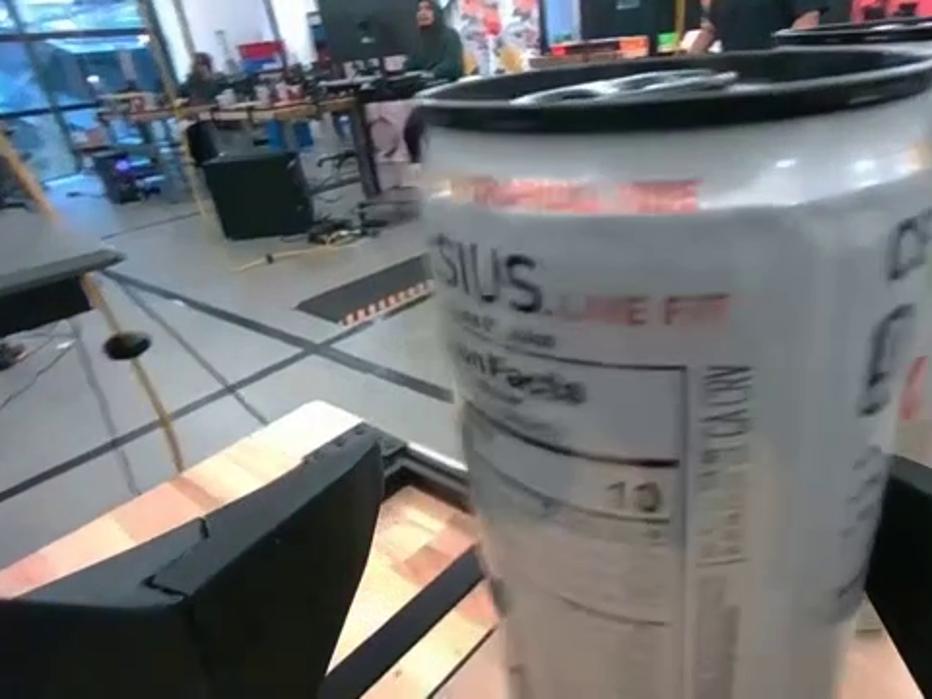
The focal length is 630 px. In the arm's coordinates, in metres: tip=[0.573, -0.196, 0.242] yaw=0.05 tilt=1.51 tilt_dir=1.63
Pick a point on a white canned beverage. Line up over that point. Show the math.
White canned beverage: pixel (678, 212)
Going straight down, the gripper lands at: (610, 460)
Gap right in the image ≈ 0.007 m
Gap up in the image ≈ -0.043 m (measured in the arm's xy plane; from this camera angle, the point appears above the landing spot)
Image right, in the arm's axes = (cos(yaw), sin(yaw)) = (cos(0.05), sin(0.05)) = (0.999, 0.050)
Image up, in the arm's axes = (-sin(yaw), cos(yaw)) = (-0.050, 0.999)
Move = gap right * image right + gap up * image up = 0.007 * (0.999, 0.050) + (-0.043) * (-0.050, 0.999) = (0.009, -0.043) m
Target = tip + move = (0.573, -0.196) + (0.009, -0.043) = (0.582, -0.239) m
Distance to move = sqrt(0.009^2 + (-0.043)^2) = 0.044 m
Lined up before the move (within 0.02 m)? 0.044 >= 0.02, so no
